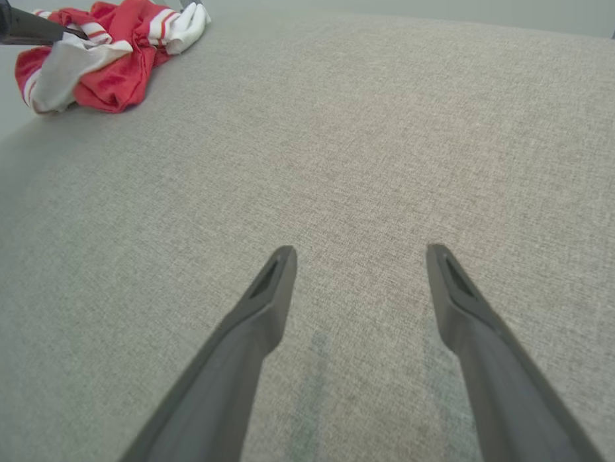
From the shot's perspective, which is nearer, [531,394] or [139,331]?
[531,394]

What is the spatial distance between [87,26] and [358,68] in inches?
10.87

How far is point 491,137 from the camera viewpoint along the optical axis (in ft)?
0.595

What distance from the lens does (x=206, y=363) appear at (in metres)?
0.069

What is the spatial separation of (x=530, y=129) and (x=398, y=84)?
10.2cm

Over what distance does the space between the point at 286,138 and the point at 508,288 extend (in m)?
0.168

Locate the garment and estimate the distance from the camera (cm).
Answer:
(104, 53), 32.4 cm

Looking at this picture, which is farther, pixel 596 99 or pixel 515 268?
pixel 596 99

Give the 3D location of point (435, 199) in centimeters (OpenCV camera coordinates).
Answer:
(6.8, -1.6, 16.6)

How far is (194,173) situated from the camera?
0.777 feet

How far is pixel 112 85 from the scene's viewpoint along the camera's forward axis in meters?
0.324

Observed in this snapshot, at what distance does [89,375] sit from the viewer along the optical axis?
0.181 metres

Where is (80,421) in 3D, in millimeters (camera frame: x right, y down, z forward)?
(-112, 94, 171)

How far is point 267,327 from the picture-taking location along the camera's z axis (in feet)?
0.271

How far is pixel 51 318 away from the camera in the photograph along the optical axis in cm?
21.1

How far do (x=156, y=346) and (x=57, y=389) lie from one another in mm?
64

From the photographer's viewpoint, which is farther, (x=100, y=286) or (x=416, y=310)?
(x=100, y=286)

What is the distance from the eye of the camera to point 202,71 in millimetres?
339
